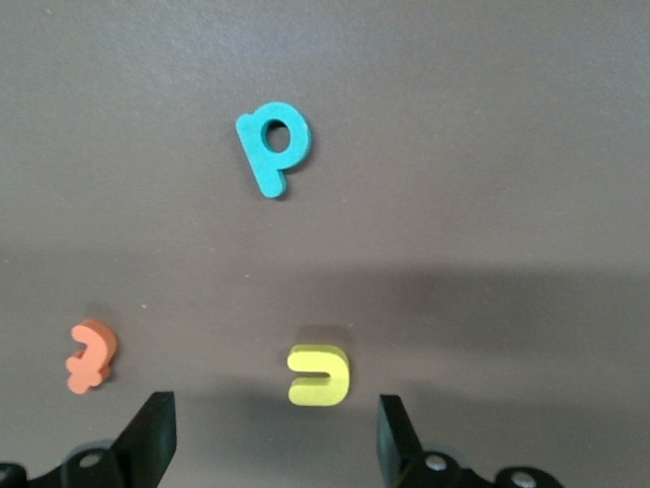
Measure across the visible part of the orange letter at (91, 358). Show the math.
Real size ~ 3.1 cm
Endpoints: (85, 393), (98, 320)
Apparent size = sqrt((98 - 85)**2 + (393 - 320)**2) = 74 px
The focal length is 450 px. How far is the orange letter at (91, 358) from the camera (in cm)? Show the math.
Distance = focal length * real size / apparent size = 450 * 3.1 / 74 = 18.9 cm
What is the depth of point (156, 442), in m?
0.137
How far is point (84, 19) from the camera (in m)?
0.171
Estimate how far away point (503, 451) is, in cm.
18.3
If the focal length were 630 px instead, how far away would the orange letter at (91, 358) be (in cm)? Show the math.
Distance = focal length * real size / apparent size = 630 * 3.1 / 74 = 26.4 cm
